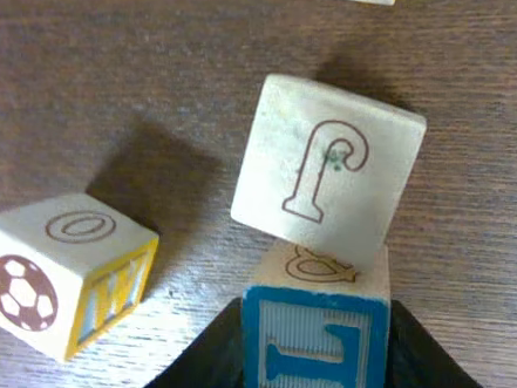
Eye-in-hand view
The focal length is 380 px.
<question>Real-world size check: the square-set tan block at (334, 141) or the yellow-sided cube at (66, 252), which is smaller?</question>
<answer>square-set tan block</answer>
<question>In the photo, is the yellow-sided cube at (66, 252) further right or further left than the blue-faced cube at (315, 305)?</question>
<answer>left</answer>
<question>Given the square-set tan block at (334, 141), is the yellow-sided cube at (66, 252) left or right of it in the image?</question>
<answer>left</answer>
